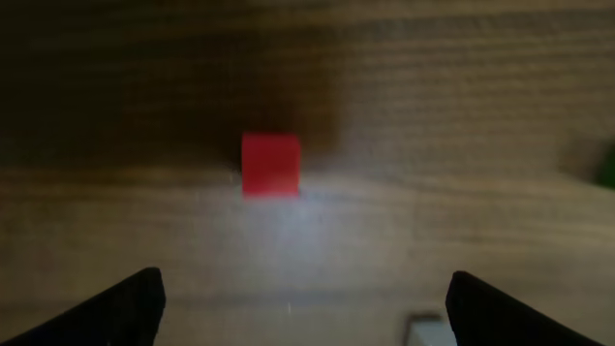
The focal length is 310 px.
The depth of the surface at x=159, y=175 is 0.162 m.
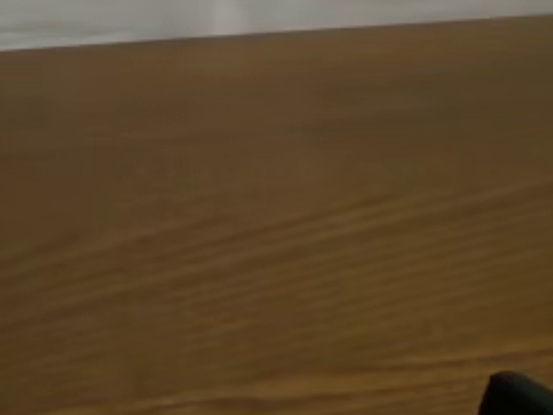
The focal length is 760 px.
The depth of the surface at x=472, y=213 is 0.487 m.
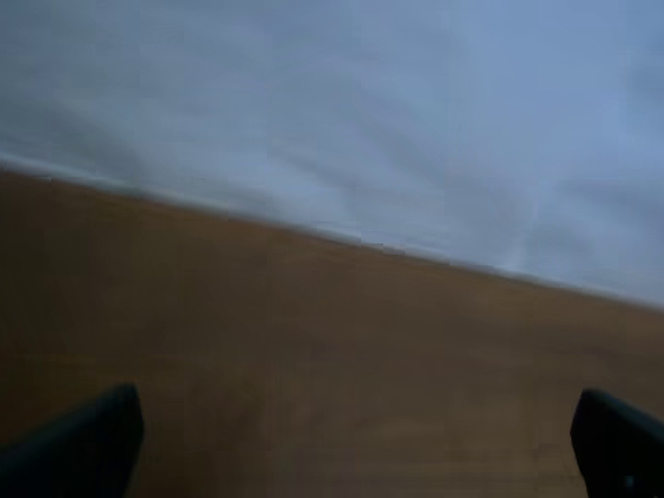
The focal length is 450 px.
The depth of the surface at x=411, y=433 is 0.456 m.
